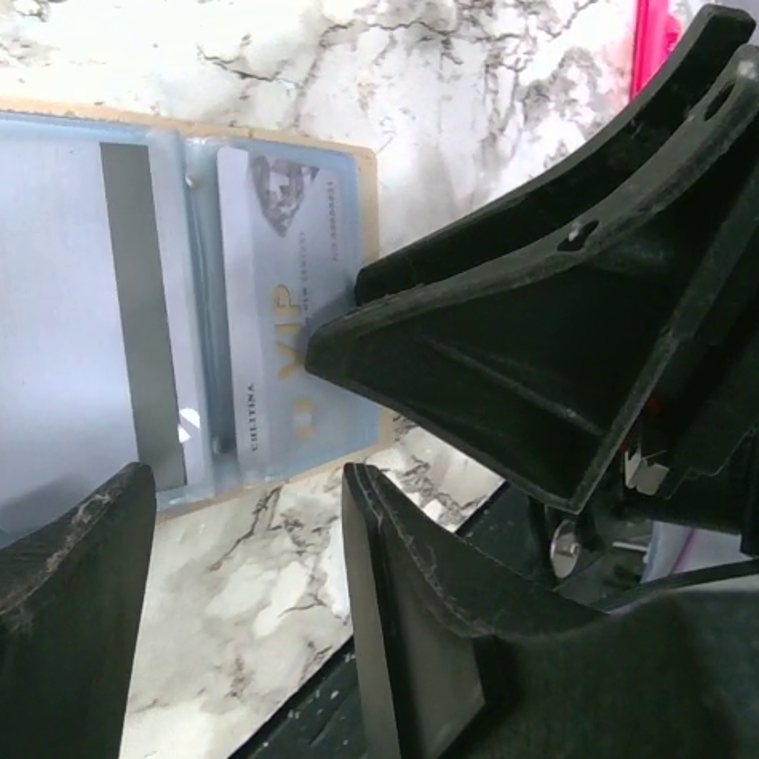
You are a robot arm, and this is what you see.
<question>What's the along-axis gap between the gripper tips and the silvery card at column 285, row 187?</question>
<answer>9.3 cm</answer>
